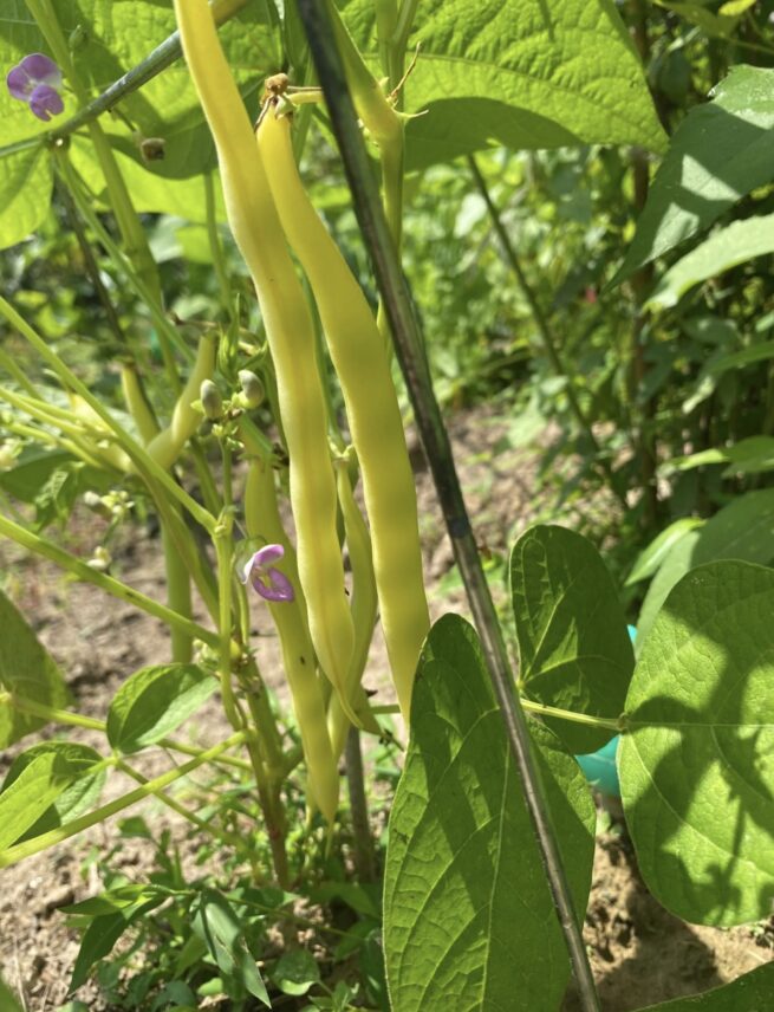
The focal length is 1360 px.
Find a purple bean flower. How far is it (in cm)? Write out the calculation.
Location: (37, 85)
Opposite edges: (24, 58), (53, 115)
Span in pixels = sqrt((53 - 24)**2 + (115 - 58)**2) = 64 px
Real span ~ 1.9 cm
Distance = focal length * real span / span in pixels = 1360 * 1.9 / 64 = 40.4 cm
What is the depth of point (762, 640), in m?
0.374
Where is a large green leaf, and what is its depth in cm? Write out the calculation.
Location: (570, 630)
Opposite edges: (546, 526), (593, 751)
Span in pixels = sqrt((593 - 546)**2 + (751 - 526)**2) = 230 px
Real span ~ 7.0 cm
Distance = focal length * real span / span in pixels = 1360 * 7.0 / 230 = 41.4 cm
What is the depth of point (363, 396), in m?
0.365
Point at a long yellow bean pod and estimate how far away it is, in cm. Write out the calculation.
Location: (362, 406)
Opposite edges: (286, 117), (404, 713)
Span in pixels = sqrt((404 - 286)**2 + (713 - 117)**2) = 608 px
Real span ~ 16.4 cm
Distance = focal length * real span / span in pixels = 1360 * 16.4 / 608 = 36.7 cm
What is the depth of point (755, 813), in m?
0.368
